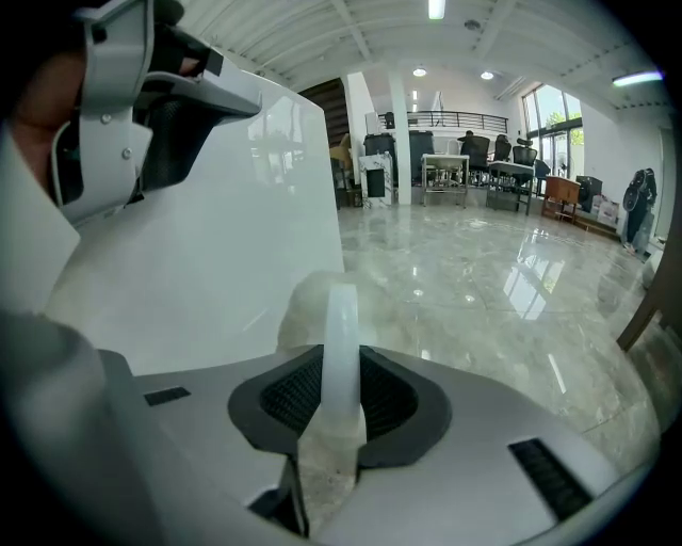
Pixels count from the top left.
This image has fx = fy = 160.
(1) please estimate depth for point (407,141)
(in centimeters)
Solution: 212.3 cm.
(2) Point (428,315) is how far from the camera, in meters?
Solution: 0.443 m.
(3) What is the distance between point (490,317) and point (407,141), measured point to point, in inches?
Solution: 113.3 in.
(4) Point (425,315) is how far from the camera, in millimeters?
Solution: 444 mm.
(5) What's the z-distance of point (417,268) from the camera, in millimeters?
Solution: 696 mm.
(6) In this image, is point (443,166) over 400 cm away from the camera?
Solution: No.
